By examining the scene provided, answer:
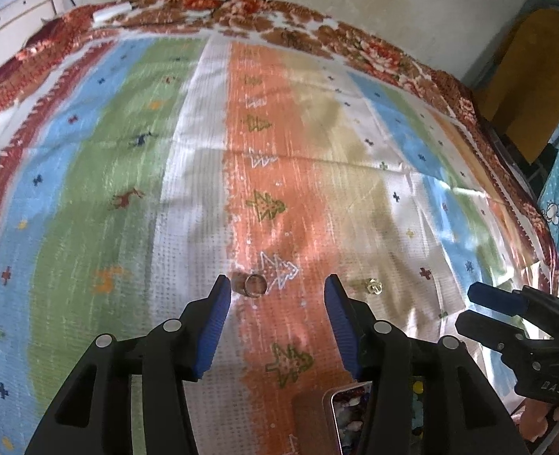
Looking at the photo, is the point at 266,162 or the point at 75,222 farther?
the point at 266,162

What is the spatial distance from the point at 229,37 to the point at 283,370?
0.68m

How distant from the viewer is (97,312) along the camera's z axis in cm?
13.7

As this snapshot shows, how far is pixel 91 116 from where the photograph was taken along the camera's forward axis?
230mm

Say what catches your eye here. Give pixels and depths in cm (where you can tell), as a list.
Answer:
- striped cloth [194, 198]: 22.1 cm
- gold ring [253, 284]
- small gold charm [373, 286]: 23.1 cm

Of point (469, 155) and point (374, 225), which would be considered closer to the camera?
point (374, 225)

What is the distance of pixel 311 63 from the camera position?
49.6cm

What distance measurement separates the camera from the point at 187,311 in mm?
86

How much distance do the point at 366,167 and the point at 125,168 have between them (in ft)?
1.02

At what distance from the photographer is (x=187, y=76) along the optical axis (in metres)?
0.33

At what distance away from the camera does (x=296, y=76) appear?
16.64 inches

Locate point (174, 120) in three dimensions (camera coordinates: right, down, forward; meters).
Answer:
(-0.133, -0.135, 0.265)

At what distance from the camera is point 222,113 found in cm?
29.9

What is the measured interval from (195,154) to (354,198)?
198 mm

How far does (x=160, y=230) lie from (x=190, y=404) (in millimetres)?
145

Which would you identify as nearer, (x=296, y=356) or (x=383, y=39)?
(x=296, y=356)

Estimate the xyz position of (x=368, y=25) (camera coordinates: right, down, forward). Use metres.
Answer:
(0.381, -0.845, 0.693)

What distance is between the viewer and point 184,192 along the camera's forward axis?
0.723 ft
